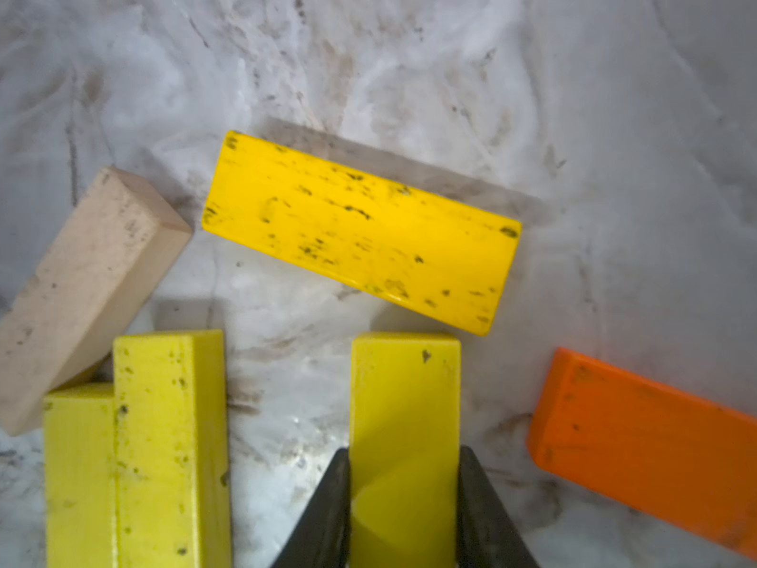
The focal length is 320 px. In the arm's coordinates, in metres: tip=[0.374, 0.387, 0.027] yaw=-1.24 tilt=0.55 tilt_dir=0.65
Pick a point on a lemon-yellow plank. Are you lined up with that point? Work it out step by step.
Lemon-yellow plank: at (404, 390)
Where the gripper would land: (406, 466)
Gap right in the picture ≈ 0.002 m
Gap up in the picture ≈ 0.025 m
Picture right, in the arm's axes = (cos(yaw), sin(yaw)) = (cos(-1.24), sin(-1.24)) = (0.325, -0.946)
Picture up, in the arm's axes = (-sin(yaw), cos(yaw)) = (0.946, 0.325)
Move = gap right × picture right + gap up × picture up = 0.002 × (0.325, -0.946) + 0.025 × (0.946, 0.325) = (0.024, 0.006) m
New position = tip + move = (0.374, 0.387) + (0.024, 0.006) = (0.398, 0.393) m
Distance to move = √(0.024² + 0.006²) = 0.025 m
Lined up (within 0.02 m)? 0.025 ≥ 0.02, so no
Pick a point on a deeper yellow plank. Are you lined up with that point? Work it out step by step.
Deeper yellow plank: at (363, 232)
Where the gripper would land: (406, 466)
Gap right in the picture ≈ -0.010 m
Gap up in the picture ≈ 0.064 m
Picture right, in the arm's axes = (cos(yaw), sin(yaw)) = (cos(-1.24), sin(-1.24)) = (0.325, -0.946)
Picture up, in the arm's axes = (-sin(yaw), cos(yaw)) = (0.946, 0.325)
Move = gap right × picture right + gap up × picture up = -0.010 × (0.325, -0.946) + 0.064 × (0.946, 0.325) = (0.057, 0.030) m
New position = tip + move = (0.374, 0.387) + (0.057, 0.030) = (0.431, 0.417) m
Distance to move = √(0.057² + 0.030²) = 0.064 m
Lined up (within 0.02 m)? 0.064 ≥ 0.02, so no
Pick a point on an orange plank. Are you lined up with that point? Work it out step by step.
Orange plank: at (696, 459)
Where the gripper would land: (406, 466)
Gap right in the picture ≈ 0.073 m
Gap up in the picture ≈ 0.011 m
Picture right, in the arm's axes = (cos(yaw), sin(yaw)) = (cos(-1.24), sin(-1.24)) = (0.325, -0.946)
Picture up, in the arm's axes = (-sin(yaw), cos(yaw)) = (0.946, 0.325)
Move = gap right × picture right + gap up × picture up = 0.073 × (0.325, -0.946) + 0.011 × (0.946, 0.325) = (0.034, -0.065) m
New position = tip + move = (0.374, 0.387) + (0.034, -0.065) = (0.408, 0.322) m
Distance to move = √(0.034² + (-0.065)²) = 0.073 m
Lined up (within 0.02 m)? 0.073 ≥ 0.02, so no
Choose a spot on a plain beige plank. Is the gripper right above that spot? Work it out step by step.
Plain beige plank: at (79, 296)
Where the gripper would land: (406, 466)
Gap right in the picture ≈ -0.110 m
Gap up in the picture ≈ 0.046 m
Picture right, in the arm's axes = (cos(yaw), sin(yaw)) = (cos(-1.24), sin(-1.24)) = (0.325, -0.946)
Picture up, in the arm's axes = (-sin(yaw), cos(yaw)) = (0.946, 0.325)
Move = gap right × picture right + gap up × picture up = -0.110 × (0.325, -0.946) + 0.046 × (0.946, 0.325) = (0.008, 0.119) m
New position = tip + move = (0.374, 0.387) + (0.008, 0.119) = (0.382, 0.506) m
Distance to move = √(0.008² + 0.119²) = 0.119 m
Lined up (within 0.02 m)? 0.119 ≥ 0.02, so no
